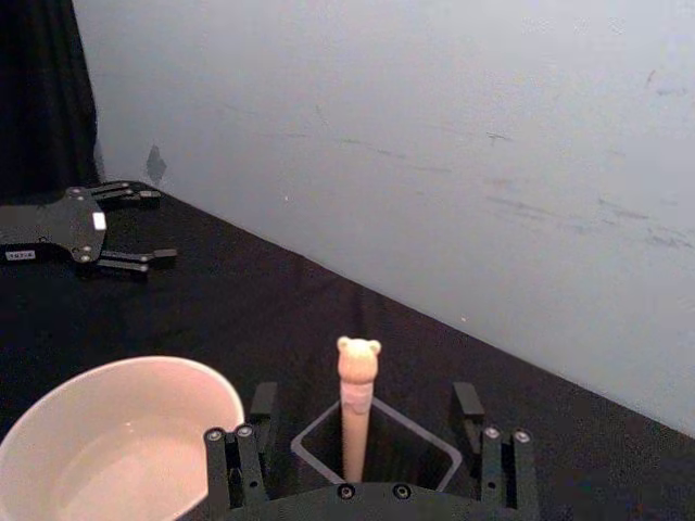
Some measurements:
Query: Which is closer to where the photo was taken from, the spot at x=483, y=272 or the spoon near x=356, y=408?
A) the spoon near x=356, y=408 B) the spot at x=483, y=272
Result: A) the spoon near x=356, y=408
Query: what's the real distance the spoon near x=356, y=408 to the dark grey holder near x=375, y=455
A) 20.3 centimeters B) 43.7 centimeters C) 9.4 centimeters D) 4.4 centimeters
Result: D) 4.4 centimeters
Query: How far away does the dark grey holder near x=375, y=455 sit from the point where this was shot?
A) 37.6 centimeters B) 22.7 centimeters
Result: B) 22.7 centimeters
Query: From the camera's point of view, is the spot at x=671, y=21 more than 70 centimeters away?
A) No B) Yes
Result: A) No
Query: Find the distance between the spot at x=522, y=15 and the spot at x=437, y=420.
A) 35.9 centimeters B) 62.3 centimeters
Result: A) 35.9 centimeters
